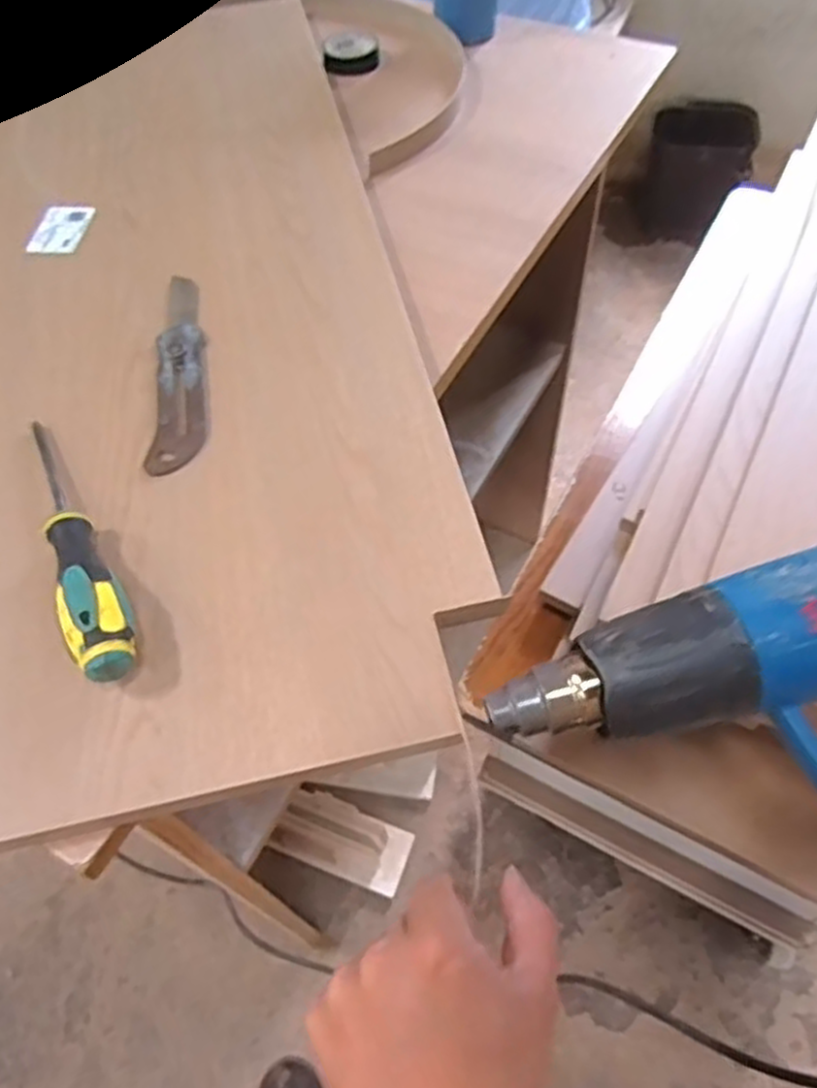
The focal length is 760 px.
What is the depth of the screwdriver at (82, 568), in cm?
43.6
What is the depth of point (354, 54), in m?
0.77
